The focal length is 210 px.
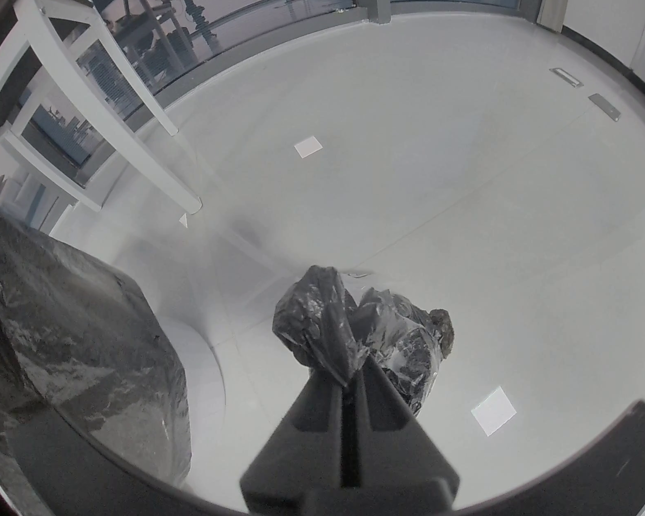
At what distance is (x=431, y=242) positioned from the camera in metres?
0.22

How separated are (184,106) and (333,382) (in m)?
0.89

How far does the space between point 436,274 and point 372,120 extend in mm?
276

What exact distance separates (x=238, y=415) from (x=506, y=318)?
1.009 ft

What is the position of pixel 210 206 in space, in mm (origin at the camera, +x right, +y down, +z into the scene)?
(-184, -80, 323)

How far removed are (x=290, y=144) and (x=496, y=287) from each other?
0.36 metres

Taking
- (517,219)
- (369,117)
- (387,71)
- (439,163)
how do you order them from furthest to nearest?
(387,71) > (369,117) > (439,163) > (517,219)

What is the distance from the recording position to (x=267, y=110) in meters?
0.40

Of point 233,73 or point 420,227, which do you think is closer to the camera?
point 420,227

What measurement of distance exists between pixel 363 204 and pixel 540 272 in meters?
0.23

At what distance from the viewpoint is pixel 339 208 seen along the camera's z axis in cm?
26.3

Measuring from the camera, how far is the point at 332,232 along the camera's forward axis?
0.25 meters

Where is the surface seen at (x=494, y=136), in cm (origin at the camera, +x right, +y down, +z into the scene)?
(27.8, -19.5, 24.6)

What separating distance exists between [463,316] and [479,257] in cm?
6.8

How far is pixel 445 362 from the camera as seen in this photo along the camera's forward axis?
0.576 feet

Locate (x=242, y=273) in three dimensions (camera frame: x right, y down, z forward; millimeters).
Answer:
(-101, 21, 264)

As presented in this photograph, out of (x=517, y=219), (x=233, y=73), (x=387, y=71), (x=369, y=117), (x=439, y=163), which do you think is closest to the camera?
(x=517, y=219)

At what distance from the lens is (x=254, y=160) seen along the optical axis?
1.108ft

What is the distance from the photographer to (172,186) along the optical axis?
0.884 feet

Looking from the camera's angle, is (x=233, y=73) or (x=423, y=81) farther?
(x=233, y=73)

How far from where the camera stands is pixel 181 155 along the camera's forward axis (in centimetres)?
41.9

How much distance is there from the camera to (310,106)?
14.46 inches

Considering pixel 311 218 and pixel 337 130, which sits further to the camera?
pixel 337 130
